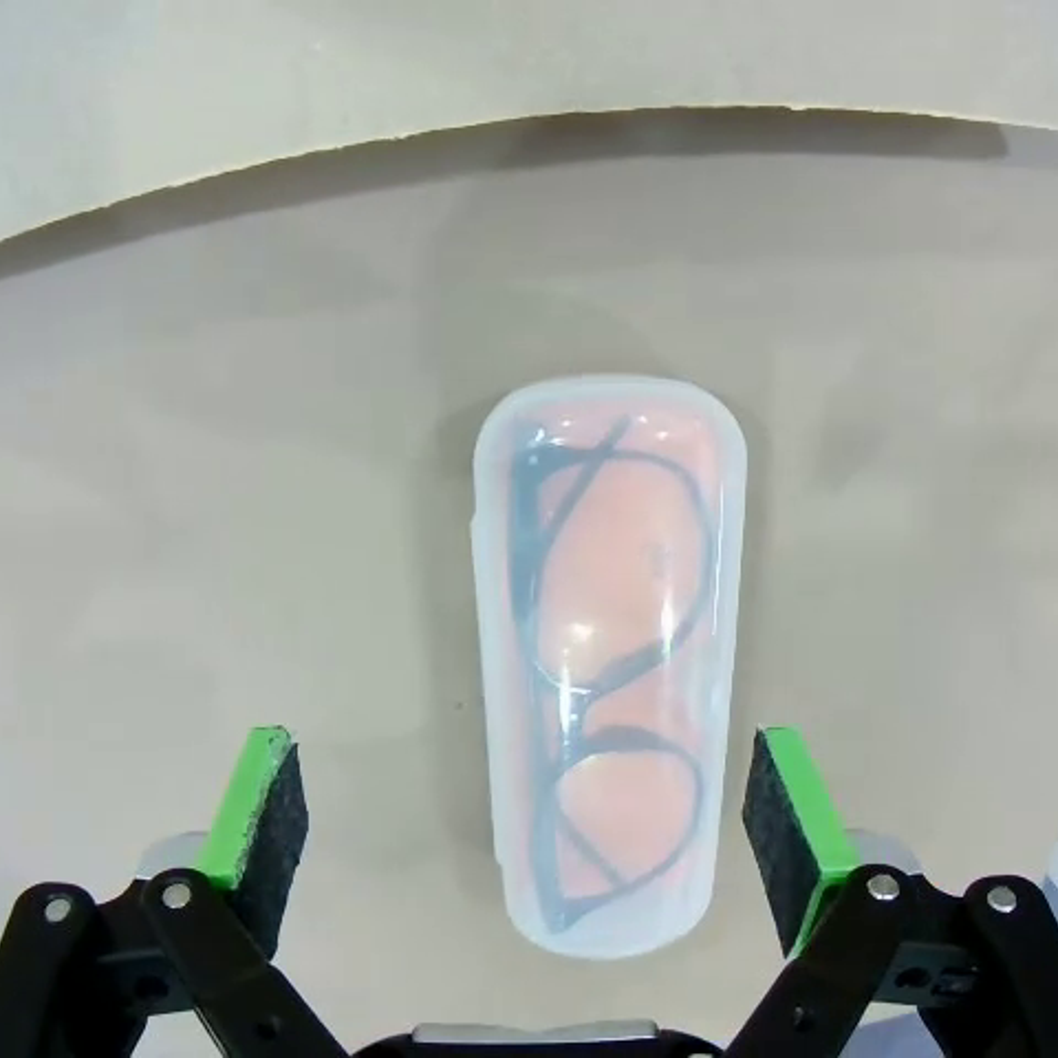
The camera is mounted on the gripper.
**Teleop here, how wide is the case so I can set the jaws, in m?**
0.069 m or so.

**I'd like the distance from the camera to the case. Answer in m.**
Approximately 0.215 m.

